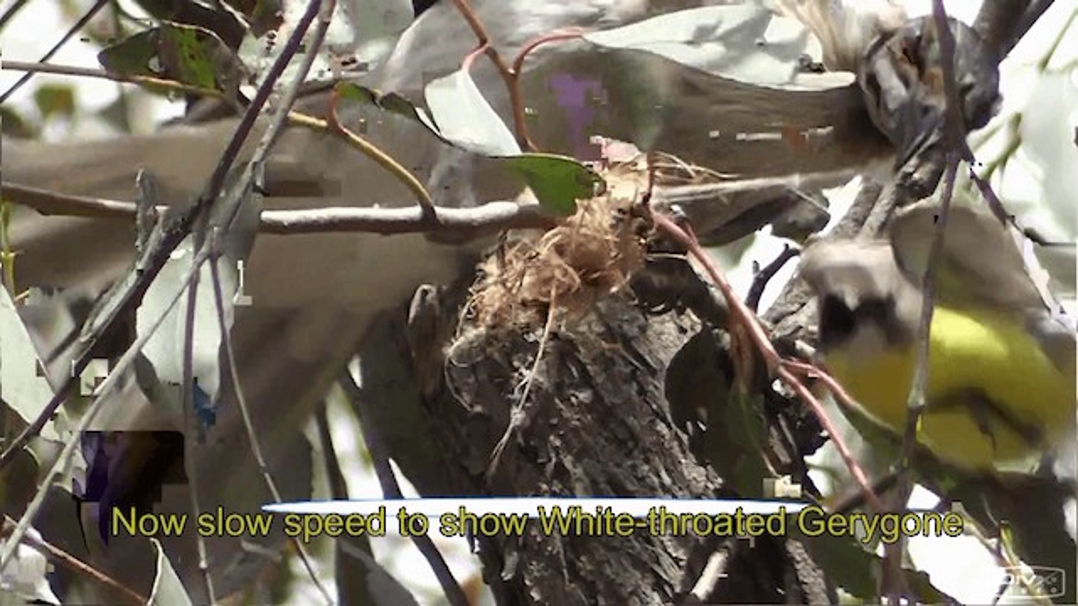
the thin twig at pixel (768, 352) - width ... 0.003 m
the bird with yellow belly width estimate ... 0.045 m
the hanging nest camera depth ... 0.426 m
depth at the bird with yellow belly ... 0.393 m
